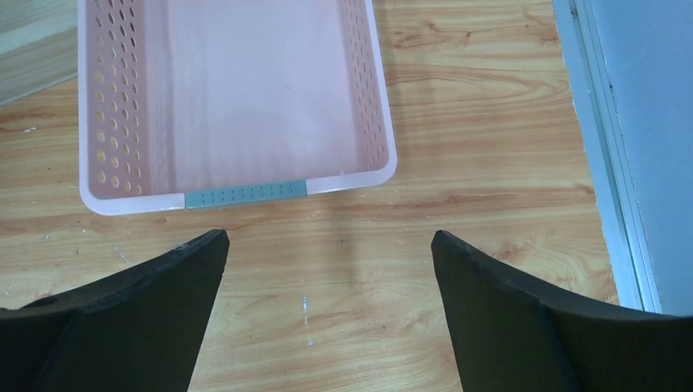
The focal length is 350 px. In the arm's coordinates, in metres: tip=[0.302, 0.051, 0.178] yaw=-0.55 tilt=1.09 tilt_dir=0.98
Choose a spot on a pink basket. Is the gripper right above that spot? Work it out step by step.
Pink basket: at (372, 98)
Where the gripper would land: (323, 256)
Gap right in the image: about 0.035 m
Gap up in the image: about 0.117 m
Image right, in the arm's axes = (cos(yaw), sin(yaw)) = (cos(-0.55), sin(-0.55)) = (0.853, -0.523)
Image up, in the arm's axes = (-sin(yaw), cos(yaw)) = (0.523, 0.853)
Move = gap right * image right + gap up * image up = 0.035 * (0.853, -0.523) + 0.117 * (0.523, 0.853) = (0.091, 0.081) m
Target = tip + move = (0.302, 0.051) + (0.091, 0.081) = (0.393, 0.132) m
Length of the move = sqrt(0.091^2 + 0.081^2) = 0.122 m
Lined up (within 0.02 m)? 0.122 >= 0.02, so no
